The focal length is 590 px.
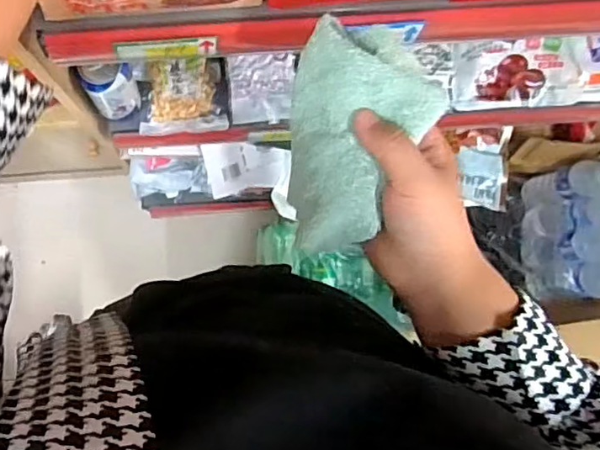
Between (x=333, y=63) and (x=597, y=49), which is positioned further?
(x=597, y=49)

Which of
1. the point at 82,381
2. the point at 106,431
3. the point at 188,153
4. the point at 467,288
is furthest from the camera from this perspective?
the point at 188,153

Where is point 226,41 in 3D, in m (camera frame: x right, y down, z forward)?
(-0.065, -0.157, 0.497)

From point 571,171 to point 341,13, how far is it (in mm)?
771

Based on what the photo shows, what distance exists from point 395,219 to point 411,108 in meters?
0.068

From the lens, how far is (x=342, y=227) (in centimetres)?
39.6

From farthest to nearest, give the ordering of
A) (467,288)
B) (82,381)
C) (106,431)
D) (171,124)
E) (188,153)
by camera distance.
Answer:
(188,153) → (171,124) → (467,288) → (82,381) → (106,431)

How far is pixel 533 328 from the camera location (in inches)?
14.65

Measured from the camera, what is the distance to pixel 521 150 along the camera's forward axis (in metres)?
1.133

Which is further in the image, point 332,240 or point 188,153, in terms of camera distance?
point 188,153

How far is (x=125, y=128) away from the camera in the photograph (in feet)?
2.723

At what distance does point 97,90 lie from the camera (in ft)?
2.295

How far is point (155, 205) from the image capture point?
3.940 ft

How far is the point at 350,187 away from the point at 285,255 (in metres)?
0.827

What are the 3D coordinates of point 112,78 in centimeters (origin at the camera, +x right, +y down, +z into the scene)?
(-23.1, -17.9, 68.8)

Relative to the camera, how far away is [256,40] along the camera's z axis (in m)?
0.501

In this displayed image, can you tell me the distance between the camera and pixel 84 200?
4.378 feet

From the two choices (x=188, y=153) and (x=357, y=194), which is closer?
(x=357, y=194)

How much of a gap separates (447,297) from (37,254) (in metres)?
1.196

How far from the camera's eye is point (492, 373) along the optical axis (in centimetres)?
37.1

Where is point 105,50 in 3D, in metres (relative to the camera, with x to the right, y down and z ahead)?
(-0.168, -0.150, 0.483)

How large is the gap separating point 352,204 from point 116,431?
21.8cm

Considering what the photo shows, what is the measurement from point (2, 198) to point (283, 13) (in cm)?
107.0
